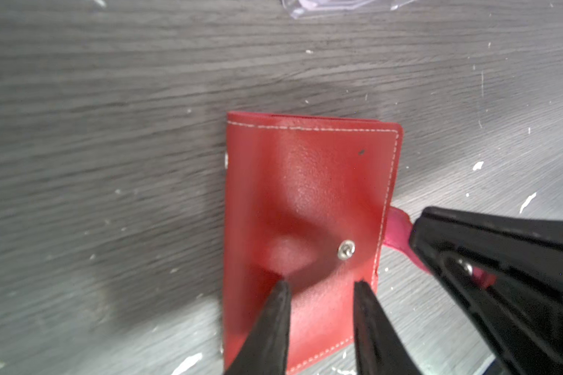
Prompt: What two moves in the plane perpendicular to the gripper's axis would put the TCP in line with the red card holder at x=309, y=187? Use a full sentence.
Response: In the gripper's frame, pointing the fingers straight at the red card holder at x=309, y=187 calls for a shift of 0.2 centimetres left and 3.7 centimetres up.

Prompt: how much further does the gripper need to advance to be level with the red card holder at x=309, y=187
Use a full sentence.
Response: Only counting the approach direction, the red card holder at x=309, y=187 is forward of the fingertip plane by 1.6 centimetres.

